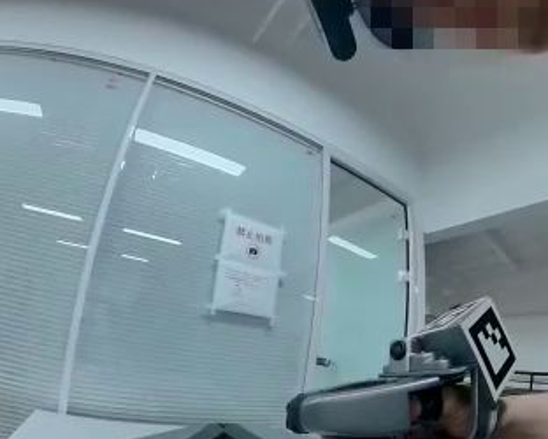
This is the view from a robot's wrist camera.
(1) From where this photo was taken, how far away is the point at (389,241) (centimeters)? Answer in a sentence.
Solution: In this image, the depth of the point at (389,241) is roughly 193.7 centimeters.
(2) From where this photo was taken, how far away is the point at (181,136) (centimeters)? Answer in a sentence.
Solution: In this image, the depth of the point at (181,136) is roughly 126.7 centimeters.
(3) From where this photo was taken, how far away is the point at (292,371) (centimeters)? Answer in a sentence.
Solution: In this image, the depth of the point at (292,371) is roughly 116.4 centimeters.
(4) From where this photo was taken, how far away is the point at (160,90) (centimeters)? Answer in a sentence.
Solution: In this image, the depth of the point at (160,90) is roughly 130.0 centimeters.
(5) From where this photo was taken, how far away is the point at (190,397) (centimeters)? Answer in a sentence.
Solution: In this image, the depth of the point at (190,397) is roughly 88.0 centimeters.
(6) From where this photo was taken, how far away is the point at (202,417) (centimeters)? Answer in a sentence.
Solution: In this image, the depth of the point at (202,417) is roughly 87.2 centimeters.
